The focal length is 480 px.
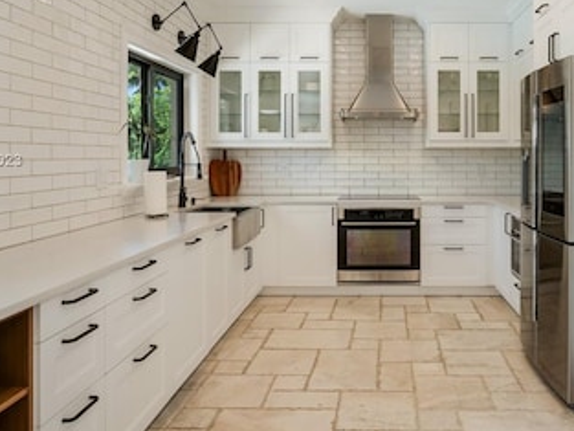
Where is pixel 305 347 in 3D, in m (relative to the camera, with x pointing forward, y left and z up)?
(3.36, -0.15, -0.86)

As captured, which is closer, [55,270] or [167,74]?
[55,270]

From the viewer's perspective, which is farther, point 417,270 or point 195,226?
point 417,270

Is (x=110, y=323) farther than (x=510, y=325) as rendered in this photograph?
No

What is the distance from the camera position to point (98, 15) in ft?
9.34

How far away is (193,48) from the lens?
11.9ft

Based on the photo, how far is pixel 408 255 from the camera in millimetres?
4309

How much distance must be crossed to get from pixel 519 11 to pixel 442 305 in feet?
8.83

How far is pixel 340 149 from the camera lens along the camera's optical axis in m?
4.91

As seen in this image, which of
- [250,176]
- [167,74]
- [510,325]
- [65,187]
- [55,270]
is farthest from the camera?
[250,176]

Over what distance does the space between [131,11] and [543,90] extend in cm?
257

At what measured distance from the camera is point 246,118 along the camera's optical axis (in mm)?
4693

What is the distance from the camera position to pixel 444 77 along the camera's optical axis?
4.39 metres

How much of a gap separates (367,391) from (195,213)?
1643mm

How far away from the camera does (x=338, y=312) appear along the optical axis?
4.06m

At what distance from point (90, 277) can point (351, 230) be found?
288cm

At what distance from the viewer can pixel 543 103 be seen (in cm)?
238

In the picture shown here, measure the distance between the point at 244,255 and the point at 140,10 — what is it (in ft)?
6.30

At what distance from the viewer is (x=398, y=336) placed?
3.45 meters

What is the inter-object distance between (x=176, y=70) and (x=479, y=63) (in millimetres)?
2758

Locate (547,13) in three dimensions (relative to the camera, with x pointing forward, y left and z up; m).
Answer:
(2.51, -1.52, 1.18)

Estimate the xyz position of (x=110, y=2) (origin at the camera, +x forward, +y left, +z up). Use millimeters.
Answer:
(2968, 1011, 1267)

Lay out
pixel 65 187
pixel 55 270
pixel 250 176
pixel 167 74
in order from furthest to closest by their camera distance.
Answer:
pixel 250 176, pixel 167 74, pixel 65 187, pixel 55 270
